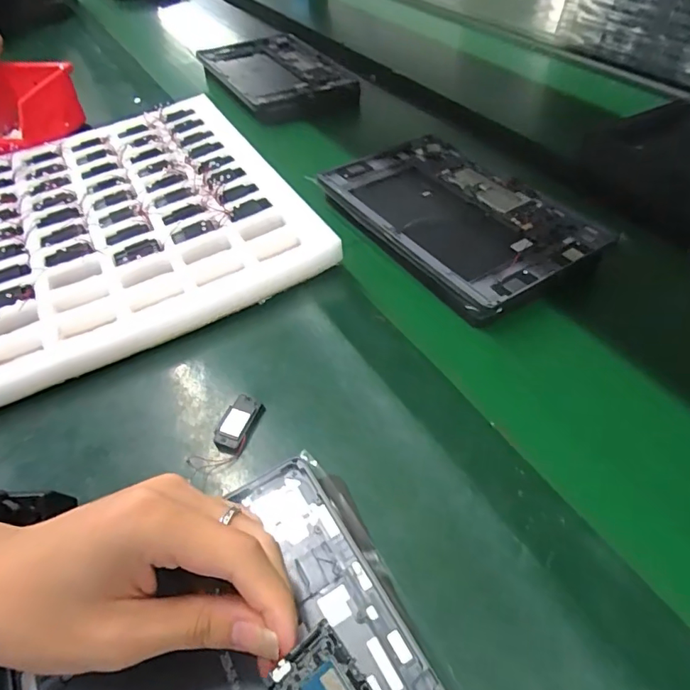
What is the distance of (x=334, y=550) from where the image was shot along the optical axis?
242mm

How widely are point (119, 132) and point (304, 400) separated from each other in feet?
1.383

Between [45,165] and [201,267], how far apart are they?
10.96 inches

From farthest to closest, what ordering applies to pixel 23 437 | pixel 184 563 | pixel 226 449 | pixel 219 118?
pixel 219 118, pixel 23 437, pixel 226 449, pixel 184 563

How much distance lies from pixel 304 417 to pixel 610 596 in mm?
200

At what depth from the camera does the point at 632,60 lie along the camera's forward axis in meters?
0.778

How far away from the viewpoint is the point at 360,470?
0.298 m

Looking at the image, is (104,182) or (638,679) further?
(104,182)

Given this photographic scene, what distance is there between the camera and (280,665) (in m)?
0.181

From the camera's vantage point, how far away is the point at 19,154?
1.755ft

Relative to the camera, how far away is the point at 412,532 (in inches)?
10.69

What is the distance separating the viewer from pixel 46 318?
37.0 cm

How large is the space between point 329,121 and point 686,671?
63.3 cm

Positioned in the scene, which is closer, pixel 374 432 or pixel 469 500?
pixel 469 500

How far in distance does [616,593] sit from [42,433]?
0.373 meters

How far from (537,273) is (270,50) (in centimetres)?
61.9

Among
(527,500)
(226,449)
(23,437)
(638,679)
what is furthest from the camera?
(23,437)

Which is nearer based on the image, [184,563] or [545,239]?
[184,563]

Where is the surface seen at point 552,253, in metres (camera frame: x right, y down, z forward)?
(0.171, -0.075, 0.397)

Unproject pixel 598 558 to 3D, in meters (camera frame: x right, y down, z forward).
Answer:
(0.134, 0.113, 0.254)

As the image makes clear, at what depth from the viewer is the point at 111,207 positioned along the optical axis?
0.464 meters

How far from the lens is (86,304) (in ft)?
1.246

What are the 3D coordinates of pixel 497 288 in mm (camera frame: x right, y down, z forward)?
(117, -43, 367)
